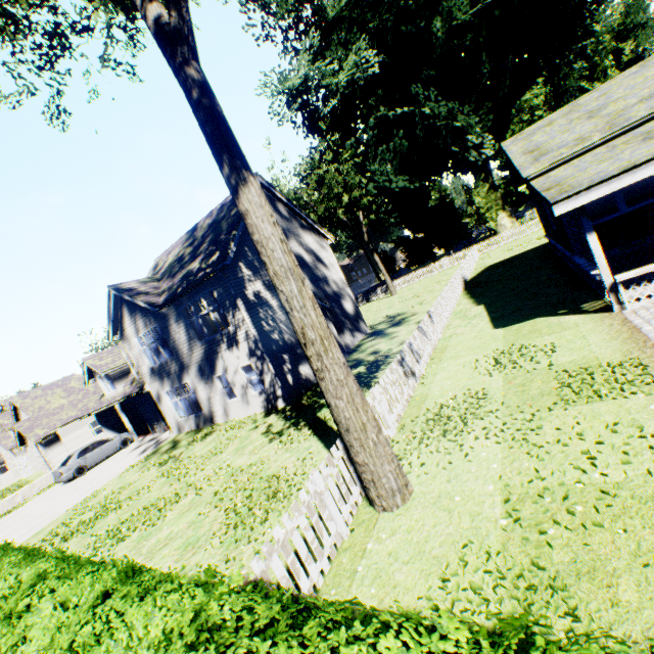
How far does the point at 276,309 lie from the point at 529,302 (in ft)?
36.2

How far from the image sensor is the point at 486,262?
29219 millimetres

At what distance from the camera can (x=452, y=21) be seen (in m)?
28.2

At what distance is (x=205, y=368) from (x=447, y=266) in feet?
109

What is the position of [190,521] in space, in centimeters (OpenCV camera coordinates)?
(-366, 523, 878)

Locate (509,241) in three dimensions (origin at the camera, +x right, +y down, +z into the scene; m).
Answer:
(20.17, -9.43, 36.16)

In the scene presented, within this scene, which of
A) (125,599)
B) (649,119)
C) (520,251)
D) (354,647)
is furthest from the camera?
(520,251)

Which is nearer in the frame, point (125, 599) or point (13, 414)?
point (125, 599)

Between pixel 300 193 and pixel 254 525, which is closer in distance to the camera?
pixel 254 525

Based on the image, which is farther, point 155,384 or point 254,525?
point 155,384

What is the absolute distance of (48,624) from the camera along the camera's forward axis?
4121mm

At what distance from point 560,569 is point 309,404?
1059cm

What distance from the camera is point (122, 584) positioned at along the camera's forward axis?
4.37 meters

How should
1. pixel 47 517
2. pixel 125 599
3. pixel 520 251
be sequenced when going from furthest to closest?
pixel 520 251 > pixel 47 517 > pixel 125 599

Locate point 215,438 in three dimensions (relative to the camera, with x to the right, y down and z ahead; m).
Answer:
(-5.26, 5.26, 15.38)

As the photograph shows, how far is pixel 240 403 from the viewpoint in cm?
1658

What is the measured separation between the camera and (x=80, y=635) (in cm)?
354

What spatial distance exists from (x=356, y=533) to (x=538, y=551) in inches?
109

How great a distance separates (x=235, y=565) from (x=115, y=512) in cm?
866

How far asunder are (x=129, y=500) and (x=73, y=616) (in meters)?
10.1

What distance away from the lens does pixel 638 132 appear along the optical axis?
9.56 metres

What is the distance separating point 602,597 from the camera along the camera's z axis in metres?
3.29

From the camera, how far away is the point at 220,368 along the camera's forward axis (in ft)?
54.0
